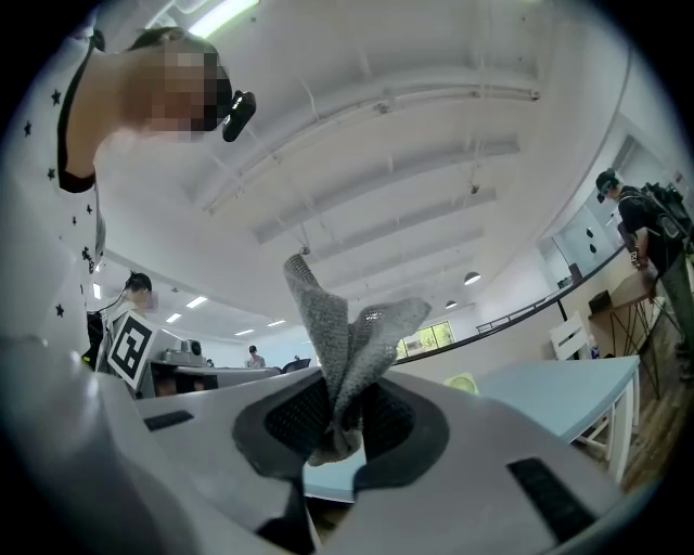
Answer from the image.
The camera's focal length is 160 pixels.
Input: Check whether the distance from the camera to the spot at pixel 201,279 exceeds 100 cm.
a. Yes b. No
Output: a.
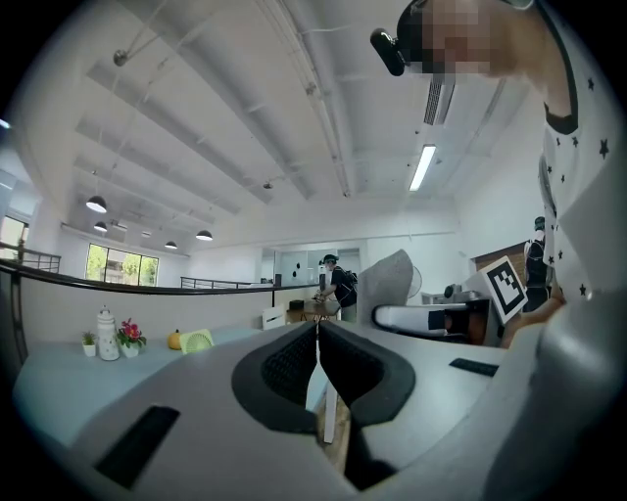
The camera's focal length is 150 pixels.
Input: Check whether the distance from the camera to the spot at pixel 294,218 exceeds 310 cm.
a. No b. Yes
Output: b.
